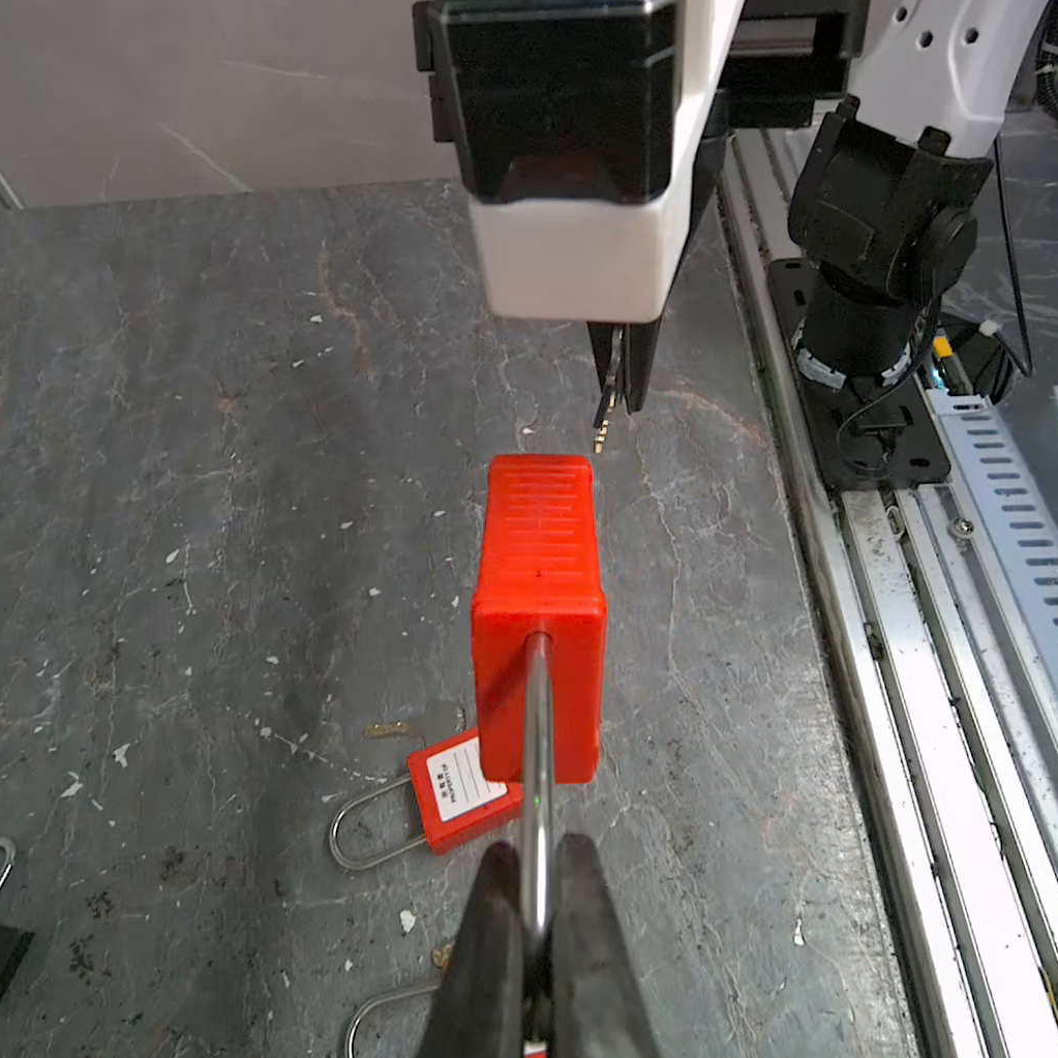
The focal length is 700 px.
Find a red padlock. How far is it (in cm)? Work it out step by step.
Position in the image: (539, 597)
Opposite edges: (472, 618), (607, 618)
Apparent size = 607 − 472 = 135 px
Actual size ≈ 2.0 cm
Depth = focal length × actual size ÷ apparent size = 700 × 2.0 ÷ 135 = 10.4 cm
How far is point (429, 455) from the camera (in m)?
0.45
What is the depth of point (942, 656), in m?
0.35
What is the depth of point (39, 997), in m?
0.29
